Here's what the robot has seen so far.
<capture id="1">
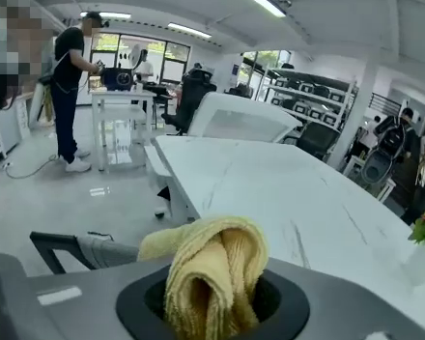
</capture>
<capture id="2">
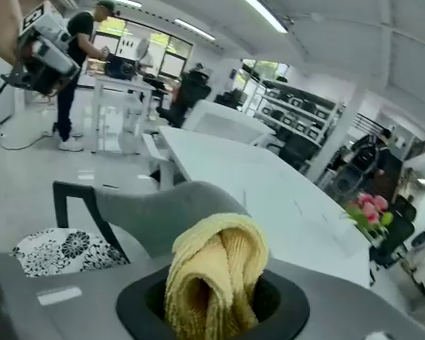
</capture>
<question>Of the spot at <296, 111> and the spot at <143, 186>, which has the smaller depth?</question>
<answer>Looking at the spot at <296, 111> and the spot at <143, 186>, the camera sits closer to the spot at <143, 186>.</answer>
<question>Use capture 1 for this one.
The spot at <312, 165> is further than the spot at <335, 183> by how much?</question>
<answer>The spot at <312, 165> is more remote from the camera than the spot at <335, 183> by 8.9 cm.</answer>
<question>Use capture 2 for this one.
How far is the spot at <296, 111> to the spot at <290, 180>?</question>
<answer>Between the spot at <296, 111> and the spot at <290, 180>, the distance is 288.5 cm.</answer>
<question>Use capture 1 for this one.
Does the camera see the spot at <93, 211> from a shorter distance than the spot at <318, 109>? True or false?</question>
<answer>True.</answer>
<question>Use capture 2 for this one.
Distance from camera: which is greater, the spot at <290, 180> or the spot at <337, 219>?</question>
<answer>Seen from the camera, of the spot at <290, 180> and the spot at <337, 219> the further one is the spot at <290, 180>.</answer>
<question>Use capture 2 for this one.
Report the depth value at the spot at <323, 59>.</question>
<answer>The spot at <323, 59> is at a depth of 227.1 cm.</answer>
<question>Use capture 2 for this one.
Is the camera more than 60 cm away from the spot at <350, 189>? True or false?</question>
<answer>True.</answer>
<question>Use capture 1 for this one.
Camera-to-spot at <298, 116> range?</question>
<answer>The distance from the camera to the spot at <298, 116> is 261.1 cm.</answer>
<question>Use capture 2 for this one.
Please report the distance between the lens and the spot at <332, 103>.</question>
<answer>The camera is separated from the spot at <332, 103> by 209.2 cm.</answer>
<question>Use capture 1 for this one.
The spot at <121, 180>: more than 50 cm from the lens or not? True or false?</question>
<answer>True.</answer>
